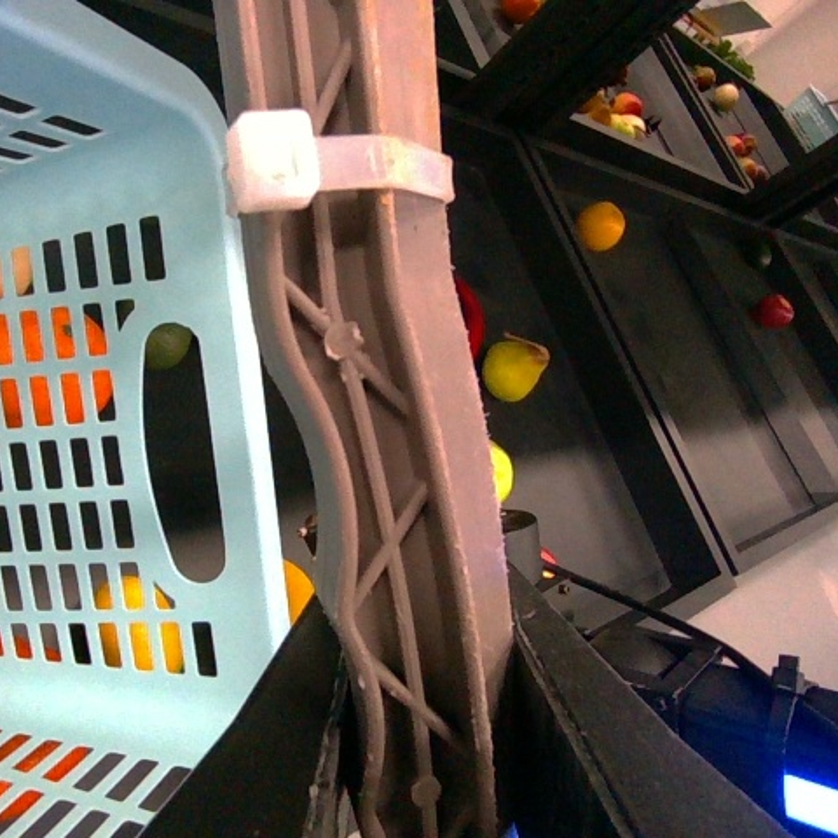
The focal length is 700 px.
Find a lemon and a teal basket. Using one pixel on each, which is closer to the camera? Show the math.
Lemon: at (515, 365), depth ≈ 79.6 cm
Teal basket: at (21, 671), depth ≈ 31.0 cm
Compare the depths: 31.0 < 79.6
Closer: teal basket
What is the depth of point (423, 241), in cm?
7.7
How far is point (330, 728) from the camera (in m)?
0.065
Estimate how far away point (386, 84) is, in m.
0.074
